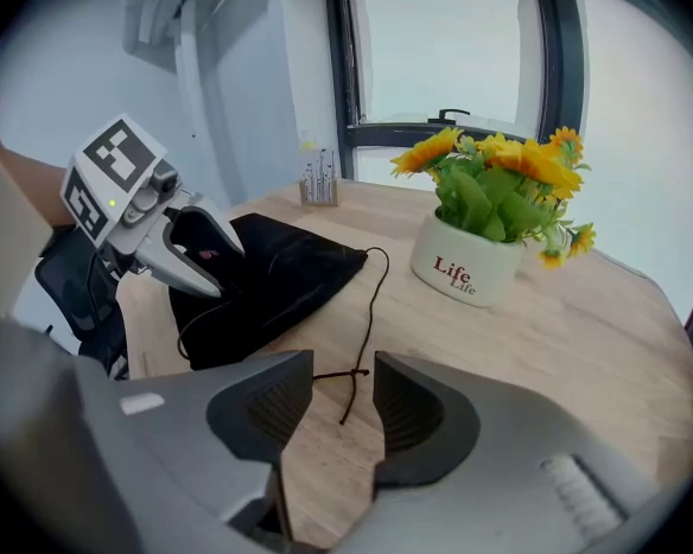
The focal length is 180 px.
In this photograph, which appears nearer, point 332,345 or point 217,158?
point 332,345

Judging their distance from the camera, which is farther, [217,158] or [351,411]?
[217,158]

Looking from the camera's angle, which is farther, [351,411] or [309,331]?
[309,331]

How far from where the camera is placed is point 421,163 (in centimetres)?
14.9

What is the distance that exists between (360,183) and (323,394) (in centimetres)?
59.6

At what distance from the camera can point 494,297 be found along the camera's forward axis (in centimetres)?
15.9

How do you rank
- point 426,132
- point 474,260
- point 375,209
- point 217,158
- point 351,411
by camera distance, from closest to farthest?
point 351,411 < point 474,260 < point 375,209 < point 426,132 < point 217,158

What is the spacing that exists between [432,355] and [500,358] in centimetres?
6.9

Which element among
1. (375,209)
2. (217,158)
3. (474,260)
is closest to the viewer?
(474,260)

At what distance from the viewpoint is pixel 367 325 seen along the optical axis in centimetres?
17.7

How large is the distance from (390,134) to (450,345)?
2.800 ft

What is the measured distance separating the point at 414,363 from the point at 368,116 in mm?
1030

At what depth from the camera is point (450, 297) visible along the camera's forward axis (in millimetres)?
191

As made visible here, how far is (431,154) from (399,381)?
185 millimetres

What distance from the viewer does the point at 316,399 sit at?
130mm

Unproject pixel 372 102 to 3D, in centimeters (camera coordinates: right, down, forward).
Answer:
(12.5, -82.8, 62.7)

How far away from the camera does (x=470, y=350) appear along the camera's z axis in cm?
14.3

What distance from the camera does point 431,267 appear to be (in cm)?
18.9

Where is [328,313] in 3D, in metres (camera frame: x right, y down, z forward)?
(-0.020, 0.040, 0.191)

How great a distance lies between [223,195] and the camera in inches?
40.32

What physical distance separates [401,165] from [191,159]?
1.32m

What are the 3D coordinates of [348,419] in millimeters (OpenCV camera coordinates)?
(2, 108, 117)

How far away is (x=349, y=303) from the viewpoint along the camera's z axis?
200mm
